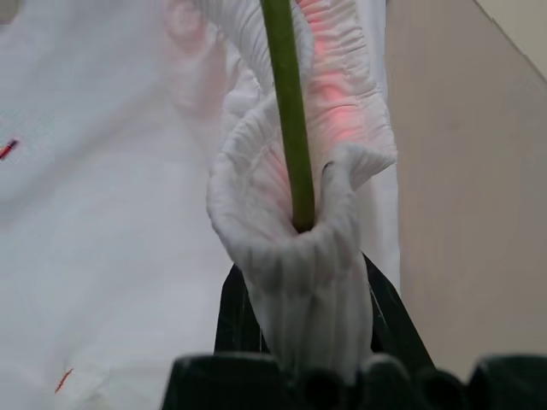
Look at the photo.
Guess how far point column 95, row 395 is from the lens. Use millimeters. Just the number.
170
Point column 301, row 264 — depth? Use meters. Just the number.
0.067
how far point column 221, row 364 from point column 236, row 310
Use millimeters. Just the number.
17
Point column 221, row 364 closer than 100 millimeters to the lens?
Yes.
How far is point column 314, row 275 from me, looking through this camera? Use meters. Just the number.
0.068
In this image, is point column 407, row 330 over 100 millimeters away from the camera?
No.
